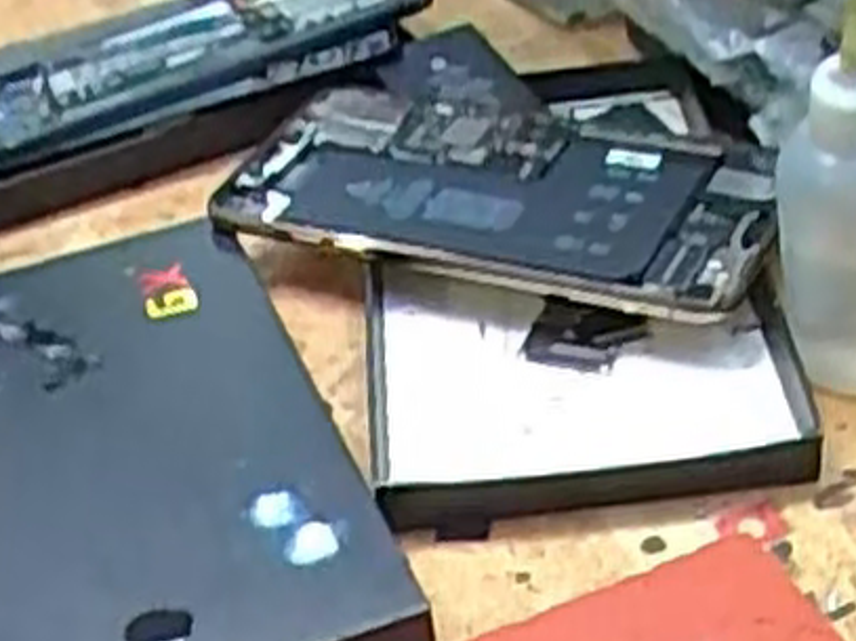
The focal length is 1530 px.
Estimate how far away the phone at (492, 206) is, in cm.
42.8
